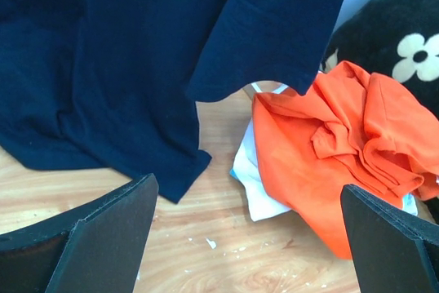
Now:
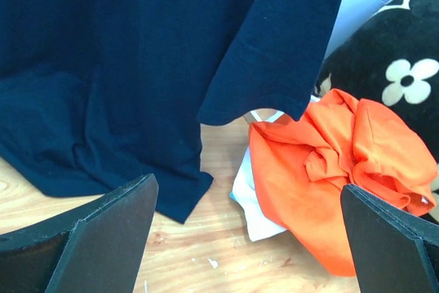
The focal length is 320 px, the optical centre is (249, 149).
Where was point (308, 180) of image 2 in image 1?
[315, 157]
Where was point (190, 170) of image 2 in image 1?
[187, 146]
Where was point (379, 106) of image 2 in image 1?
[391, 81]
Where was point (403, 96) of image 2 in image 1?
[415, 73]
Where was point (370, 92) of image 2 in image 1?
[380, 68]
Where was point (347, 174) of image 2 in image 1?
[356, 151]
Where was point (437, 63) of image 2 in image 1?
out of view
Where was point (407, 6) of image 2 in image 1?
out of view
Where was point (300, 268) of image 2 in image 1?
[303, 251]
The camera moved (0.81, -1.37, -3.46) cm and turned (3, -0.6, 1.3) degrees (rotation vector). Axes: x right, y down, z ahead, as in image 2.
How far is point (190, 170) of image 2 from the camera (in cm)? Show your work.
Match in image 1: (187, 146)
Lens distortion: small
Without the rotation = (187, 146) rotated by (-3, 0.6, -1.3) degrees = (191, 164)
Disparity in y = 164 - 170 = -6 px, too small to triangulate
Depth ~ 47.9 cm
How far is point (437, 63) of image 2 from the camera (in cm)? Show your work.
Match in image 1: out of view, so can't triangulate
Depth ~ 60.9 cm
